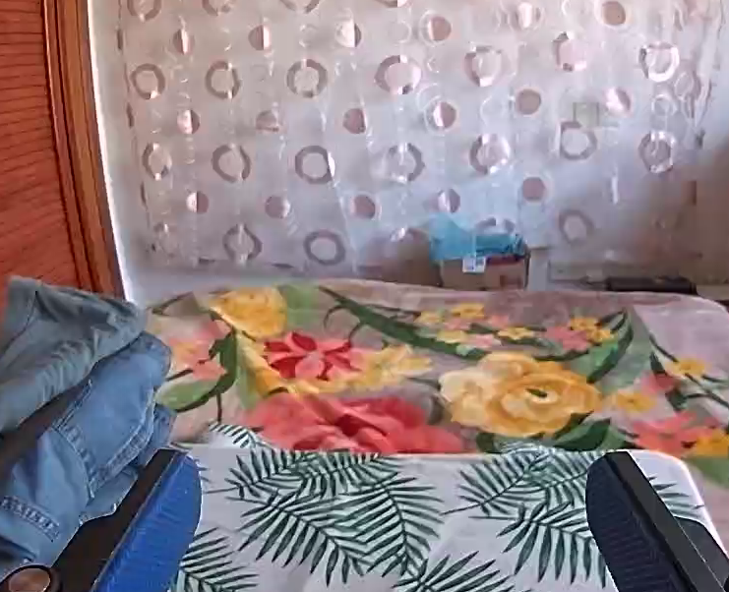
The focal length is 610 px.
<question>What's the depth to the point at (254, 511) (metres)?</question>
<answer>0.481 m.</answer>
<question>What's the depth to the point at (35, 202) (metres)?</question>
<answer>1.220 m.</answer>
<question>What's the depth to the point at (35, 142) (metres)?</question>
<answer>1.211 m.</answer>
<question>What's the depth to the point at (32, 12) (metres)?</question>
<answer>1.135 m.</answer>
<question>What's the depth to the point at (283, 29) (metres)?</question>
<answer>2.043 m.</answer>
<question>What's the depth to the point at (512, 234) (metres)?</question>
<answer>2.129 m.</answer>
